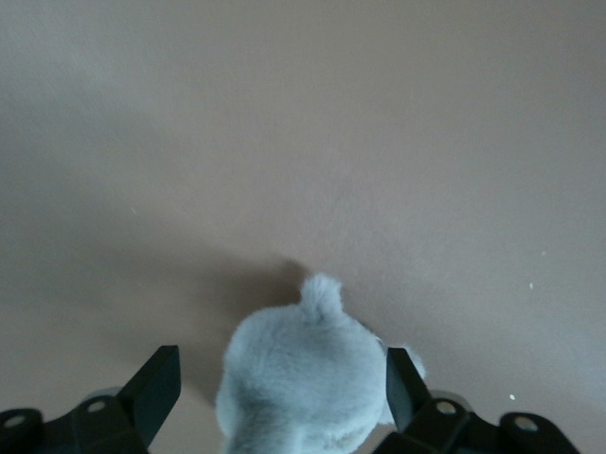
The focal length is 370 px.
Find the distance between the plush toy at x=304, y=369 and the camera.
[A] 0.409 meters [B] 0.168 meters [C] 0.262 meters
[B] 0.168 meters
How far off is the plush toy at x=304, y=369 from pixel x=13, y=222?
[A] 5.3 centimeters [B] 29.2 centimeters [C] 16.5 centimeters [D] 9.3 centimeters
[C] 16.5 centimeters
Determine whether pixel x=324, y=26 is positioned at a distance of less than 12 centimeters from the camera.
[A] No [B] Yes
[A] No
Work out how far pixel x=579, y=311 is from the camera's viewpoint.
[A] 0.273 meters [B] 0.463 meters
[A] 0.273 meters
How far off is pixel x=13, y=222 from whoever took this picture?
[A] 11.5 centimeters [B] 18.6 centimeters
[B] 18.6 centimeters
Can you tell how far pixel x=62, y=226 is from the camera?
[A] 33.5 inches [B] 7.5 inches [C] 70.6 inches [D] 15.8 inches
[B] 7.5 inches
